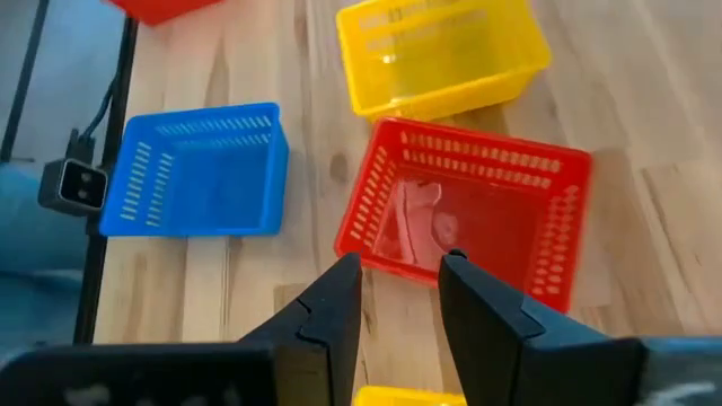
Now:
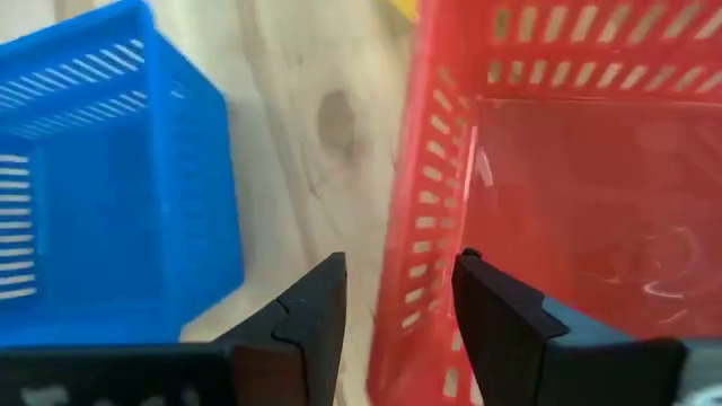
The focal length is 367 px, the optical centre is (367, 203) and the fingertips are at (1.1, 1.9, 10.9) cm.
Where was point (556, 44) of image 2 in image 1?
[432, 149]
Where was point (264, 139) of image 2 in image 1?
[303, 169]
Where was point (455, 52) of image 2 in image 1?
[387, 143]
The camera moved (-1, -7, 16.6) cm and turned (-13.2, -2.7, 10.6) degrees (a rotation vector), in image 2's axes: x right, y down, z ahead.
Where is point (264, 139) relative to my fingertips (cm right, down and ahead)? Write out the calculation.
In image 1: (303, 169)
Lens distortion: small
Corrected for the turn = (303, 169) rotated by (13.2, 2.7, -10.6) degrees = (305, 93)
Parallax in y = 93 − 139 = -46 px
Pixels from centre = 93 − 203 = -110 px
Depth = (focal length × move down − pixels from centre × move ahead) / parallax = (367 × (-7) − (-110) × 16.6) / (-46) = (-2569 − (-1826)) / (-46) = -743 / (-46) = 16.2 cm
Right of the camera = (x − centre x) × depth / focal length = (264 − 367) × 16.2 / 367 = -4.5 cm
Down from the camera = (y − centre y) × depth / focal length = (139 − 203) × 16.2 / 367 = -2.8 cm
From the fingertips = (right, down, depth) − fingertips = (-4.5, -2.8, 16.2) − (1.1, 1.9, 10.9) = (-5.6, -4.7, 5.3) cm
Between the fingers? no
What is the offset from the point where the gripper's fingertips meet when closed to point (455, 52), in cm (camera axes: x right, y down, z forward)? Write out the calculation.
In image 1: (387, 143)
Lens distortion: small
Corrected for the turn = (387, 143) rotated by (13.2, 2.7, -10.6) degrees = (386, 47)
Parallax in x = 386 − 455 = -69 px
Pixels from centre = 386 − 367 = 19 px
Depth = (focal length × move right − pixels from centre × move ahead) / parallax = (367 × (-1) − 19 × 16.6) / (-69) = (-367 − 315.4) / (-69) = -682.4 / (-69) = 9.9 cm
Right of the camera = (x − centre x) × depth / focal length = (455 − 367) × 9.9 / 367 = 2.4 cm
Down from the camera = (y − centre y) × depth / focal length = (52 − 203) × 9.9 / 367 = -4.1 cm
From the fingertips = (right, down, depth) − fingertips = (2.4, -4.1, 9.9) − (1.1, 1.9, 10.9) = (1.3, -6.0, -1.0) cm
Between the fingers? no
